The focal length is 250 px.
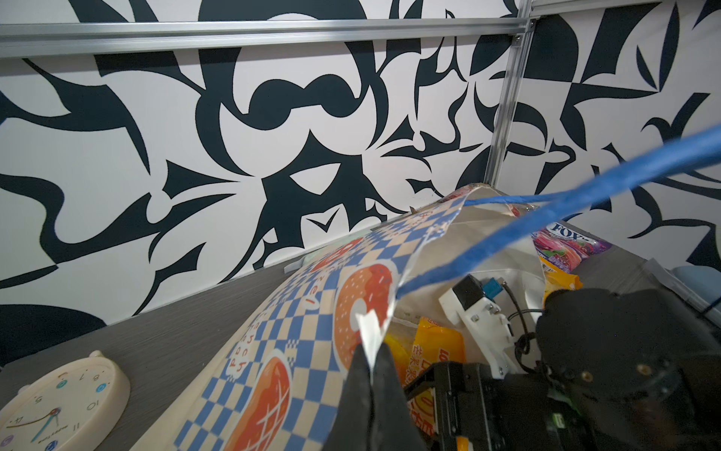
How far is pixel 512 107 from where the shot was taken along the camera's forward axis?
2.473ft

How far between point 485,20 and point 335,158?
1.509ft

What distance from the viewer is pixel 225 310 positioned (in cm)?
46.1

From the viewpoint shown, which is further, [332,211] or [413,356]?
[332,211]

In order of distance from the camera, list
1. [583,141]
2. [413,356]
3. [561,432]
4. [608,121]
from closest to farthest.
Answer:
1. [561,432]
2. [413,356]
3. [608,121]
4. [583,141]

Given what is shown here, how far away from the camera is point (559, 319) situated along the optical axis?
0.147m

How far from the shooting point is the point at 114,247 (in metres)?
0.432

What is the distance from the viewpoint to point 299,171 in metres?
0.545

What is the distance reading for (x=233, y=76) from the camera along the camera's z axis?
420 millimetres

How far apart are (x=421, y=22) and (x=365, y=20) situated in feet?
0.424

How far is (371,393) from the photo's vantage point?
0.070 m

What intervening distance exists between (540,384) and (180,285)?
0.604 m

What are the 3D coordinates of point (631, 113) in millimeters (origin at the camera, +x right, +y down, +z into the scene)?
(565, -205, 541)

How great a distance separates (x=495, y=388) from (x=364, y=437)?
0.192 meters

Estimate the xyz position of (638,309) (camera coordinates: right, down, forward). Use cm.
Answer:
(13.6, 4.5, 12.6)

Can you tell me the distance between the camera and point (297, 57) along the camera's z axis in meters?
0.454

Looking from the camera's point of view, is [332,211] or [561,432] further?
[332,211]
